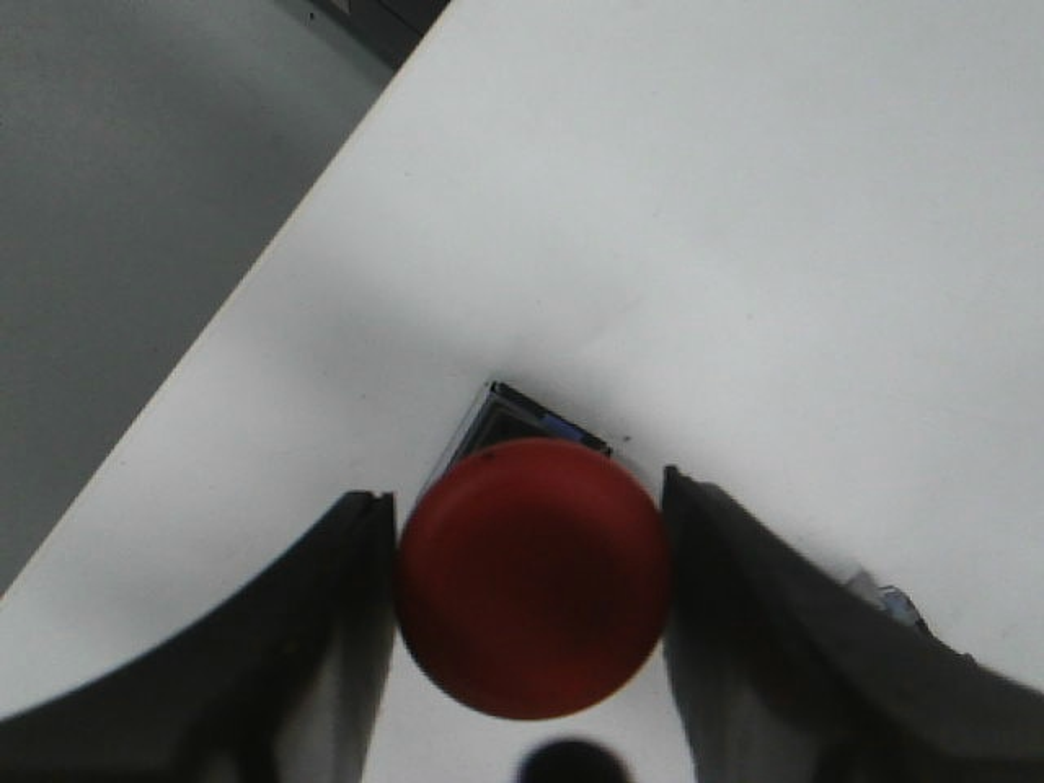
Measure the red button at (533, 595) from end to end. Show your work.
Physical size ≈ 3.8 cm
Endpoints: (533, 439), (533, 718)
Size in pixels = 718 − 439 = 279 px
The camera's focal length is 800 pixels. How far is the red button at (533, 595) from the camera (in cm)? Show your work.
Distance = focal length × physical size / size in pixels = 800 × 3.8 / 279 = 10.9 cm
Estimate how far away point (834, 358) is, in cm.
19.3
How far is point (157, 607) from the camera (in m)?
0.18
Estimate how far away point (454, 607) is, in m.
0.11
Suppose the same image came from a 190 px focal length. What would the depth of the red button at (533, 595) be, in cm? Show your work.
Distance = focal length × physical size / size in pixels = 190 × 3.8 / 279 = 2.6 cm
